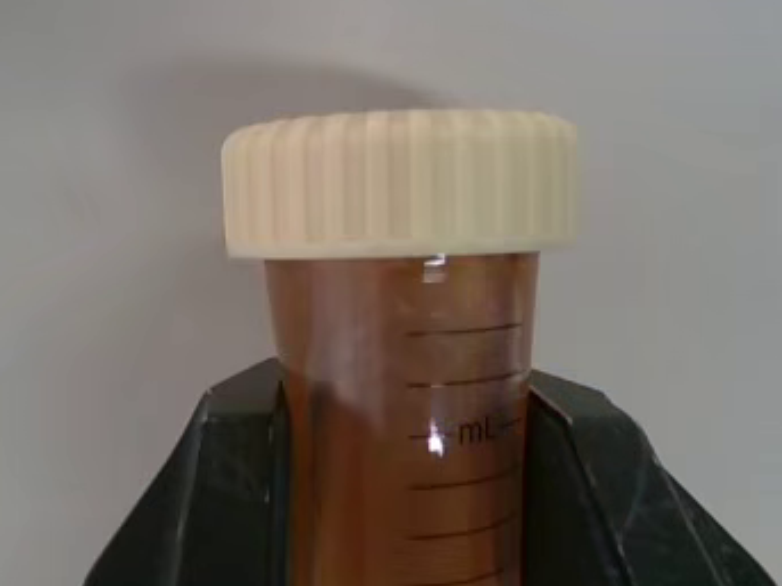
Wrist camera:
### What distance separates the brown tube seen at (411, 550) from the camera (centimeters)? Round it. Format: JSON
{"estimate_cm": 8}

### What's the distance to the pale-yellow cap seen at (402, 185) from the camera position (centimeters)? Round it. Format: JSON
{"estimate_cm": 8}

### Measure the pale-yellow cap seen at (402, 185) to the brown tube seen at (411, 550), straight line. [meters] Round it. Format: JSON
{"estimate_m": 0.03}

